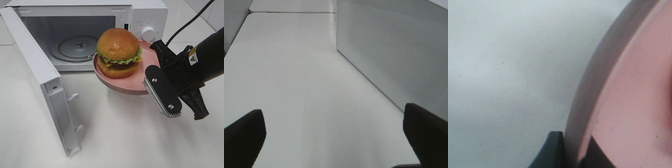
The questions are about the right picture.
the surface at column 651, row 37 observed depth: 11.2 cm.
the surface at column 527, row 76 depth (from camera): 24.7 cm.
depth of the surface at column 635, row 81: 11.7 cm.
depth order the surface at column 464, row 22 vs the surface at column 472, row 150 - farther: The surface at column 472, row 150.
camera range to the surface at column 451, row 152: 23.3 cm.
